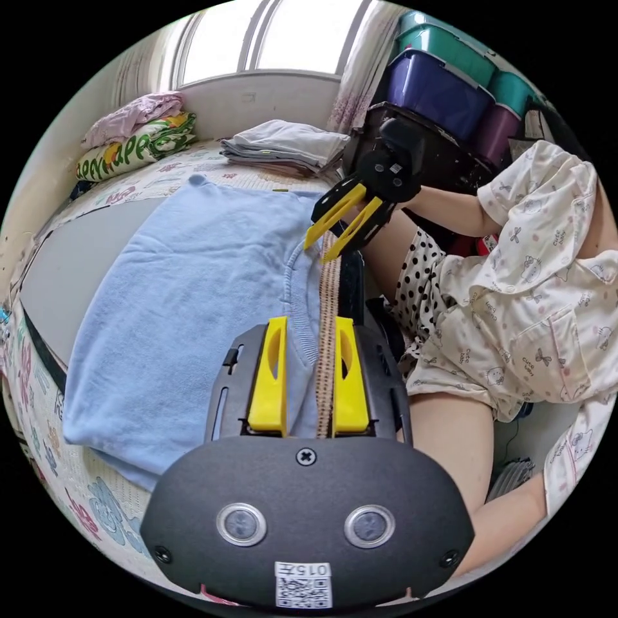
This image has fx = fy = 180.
1. Depth to point x=210, y=190, please. (in inches) Say it as you would aloud.
sixteen inches
2. distance from camera to point x=296, y=222? (in inches) Say it as you would aloud.
fifteen inches
3. How much distance separates the camera from point x=315, y=162? (in inches) Say it as you would aloud.
twenty-six inches
4. I want the one farther from the camera, point x=371, y=465 or point x=199, y=201.
point x=199, y=201
